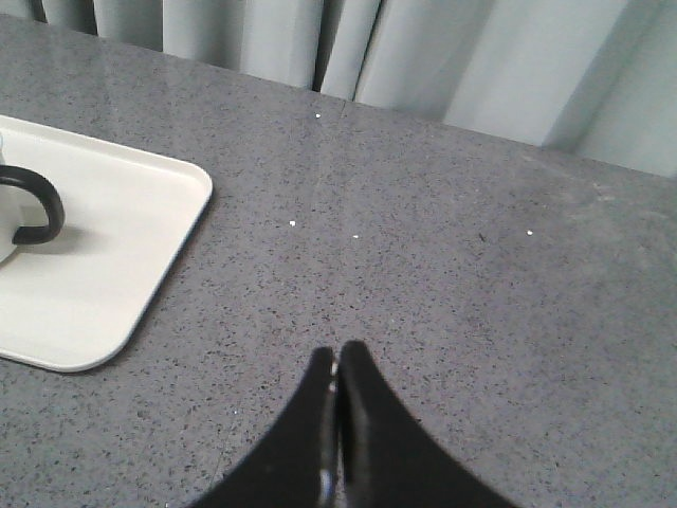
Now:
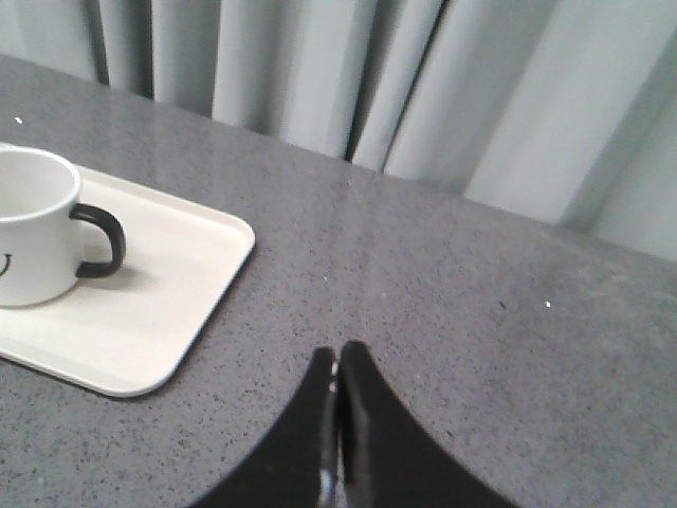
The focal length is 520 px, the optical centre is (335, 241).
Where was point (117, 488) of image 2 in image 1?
[73, 468]
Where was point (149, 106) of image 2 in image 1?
[92, 43]
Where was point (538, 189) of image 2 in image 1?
[520, 108]
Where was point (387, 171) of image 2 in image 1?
[359, 100]
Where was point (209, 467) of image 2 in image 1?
[172, 437]
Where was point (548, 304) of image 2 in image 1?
[530, 232]
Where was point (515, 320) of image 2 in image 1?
[495, 252]
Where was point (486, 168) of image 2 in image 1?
[463, 89]
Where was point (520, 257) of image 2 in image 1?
[501, 184]
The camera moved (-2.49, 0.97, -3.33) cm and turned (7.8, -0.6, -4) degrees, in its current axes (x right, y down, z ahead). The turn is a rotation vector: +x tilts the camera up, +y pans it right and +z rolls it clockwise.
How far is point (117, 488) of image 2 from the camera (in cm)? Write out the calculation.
Match in image 1: (73, 468)
Lens distortion: small
With the camera's turn undone = (73, 468) rotated by (-7.8, 0.6, 4) degrees = (43, 536)
Parallax in x = 43 − 117 = -74 px
Pixels from centre = 43 − 335 = -292 px
Depth = (focal length × move right − pixels from centre × move ahead) / parallax = (520 × (-2.49) − (-292) × (-3.33)) / (-74) = (-1294.8 − 972.36) / (-74) = -2267.16 / (-74) = 30.6 cm
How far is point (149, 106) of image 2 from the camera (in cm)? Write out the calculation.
Match in image 1: (92, 43)
Lens distortion: small
With the camera's turn undone = (92, 43) rotated by (-7.8, 0.6, 4) degrees = (120, 106)
Parallax in x = 120 − 149 = -29 px
Pixels from centre = 120 − 335 = -215 px
Depth = (focal length × move right − pixels from centre × move ahead) / parallax = (520 × (-2.49) − (-215) × (-3.33)) / (-29) = (-1294.8 − 715.95) / (-29) = -2010.75 / (-29) = 69.3 cm
